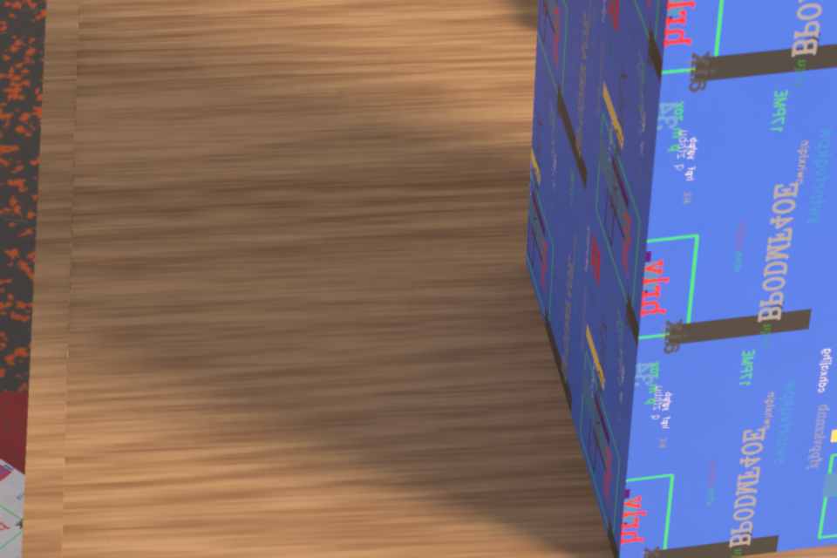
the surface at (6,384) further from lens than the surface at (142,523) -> yes
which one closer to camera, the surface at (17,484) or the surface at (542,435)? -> the surface at (542,435)
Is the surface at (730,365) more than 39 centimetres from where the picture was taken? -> yes
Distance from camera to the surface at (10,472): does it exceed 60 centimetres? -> yes
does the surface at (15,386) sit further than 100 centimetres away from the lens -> yes
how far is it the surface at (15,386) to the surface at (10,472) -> 125.3 centimetres
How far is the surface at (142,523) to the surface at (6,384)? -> 171.8 centimetres
